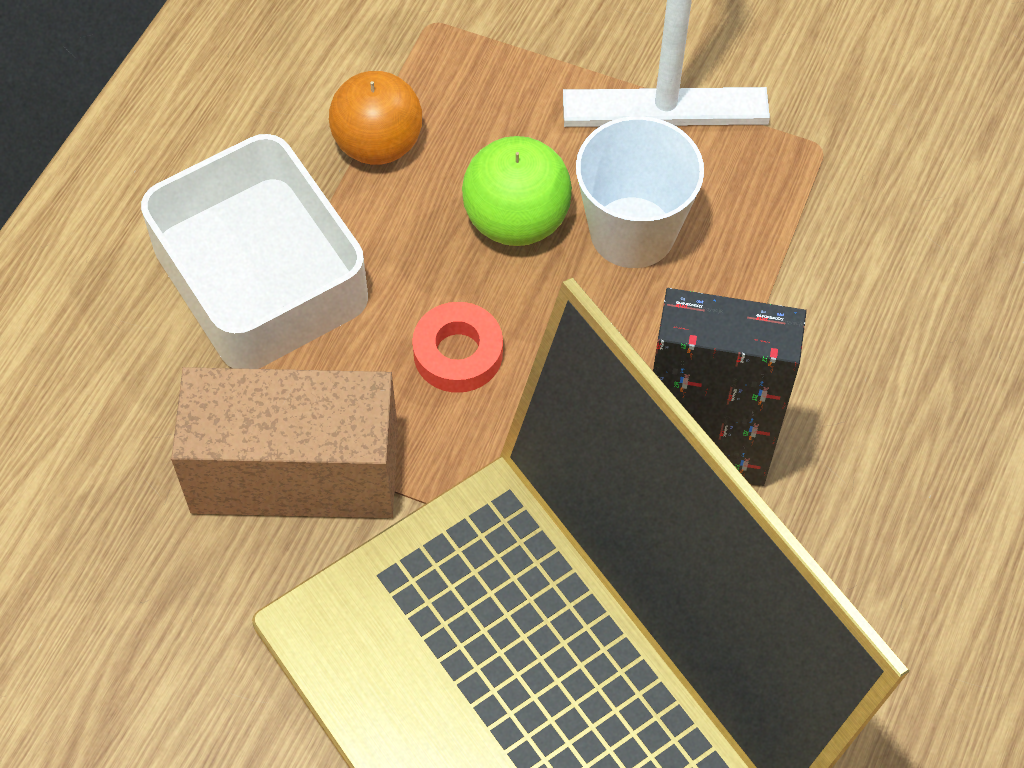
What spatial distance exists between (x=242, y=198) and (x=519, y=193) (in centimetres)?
22.4

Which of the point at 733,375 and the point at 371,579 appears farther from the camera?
the point at 371,579

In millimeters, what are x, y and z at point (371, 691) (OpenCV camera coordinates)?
(-92, 201, 1200)

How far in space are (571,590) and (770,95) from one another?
459mm

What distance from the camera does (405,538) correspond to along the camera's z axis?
1.25m

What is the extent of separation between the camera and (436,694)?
1199 mm

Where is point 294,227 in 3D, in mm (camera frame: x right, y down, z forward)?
(-164, -118, 1384)

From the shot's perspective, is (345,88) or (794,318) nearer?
(794,318)

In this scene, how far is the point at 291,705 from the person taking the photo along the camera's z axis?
1.21m

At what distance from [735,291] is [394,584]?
0.34m

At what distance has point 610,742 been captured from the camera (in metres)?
1.18

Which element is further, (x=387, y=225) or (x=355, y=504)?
(x=387, y=225)

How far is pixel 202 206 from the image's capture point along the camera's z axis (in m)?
1.39

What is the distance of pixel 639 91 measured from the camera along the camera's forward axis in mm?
1436

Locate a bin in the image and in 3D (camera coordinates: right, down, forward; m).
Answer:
(256, 251), at (-0.191, -0.099, 1.374)

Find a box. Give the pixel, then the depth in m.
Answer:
[731,370], 1.153 m

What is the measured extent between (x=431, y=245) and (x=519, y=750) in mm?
400

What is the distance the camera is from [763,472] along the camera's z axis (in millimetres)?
1267

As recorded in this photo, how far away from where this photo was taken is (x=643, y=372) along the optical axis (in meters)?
1.10
